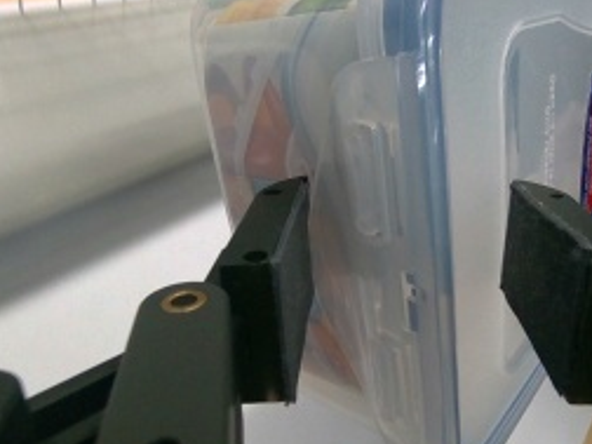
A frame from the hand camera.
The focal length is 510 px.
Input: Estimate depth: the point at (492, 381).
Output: 14.8 cm, roughly.
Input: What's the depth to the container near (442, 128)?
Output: I'd say 9.6 cm.
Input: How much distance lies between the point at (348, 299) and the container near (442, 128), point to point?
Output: Somewhere around 5.4 cm.
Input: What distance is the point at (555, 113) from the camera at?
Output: About 15.8 cm from the camera.
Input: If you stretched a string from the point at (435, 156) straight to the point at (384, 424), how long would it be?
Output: About 8.3 cm apart.
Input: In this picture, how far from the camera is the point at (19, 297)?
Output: 27.3 cm from the camera.
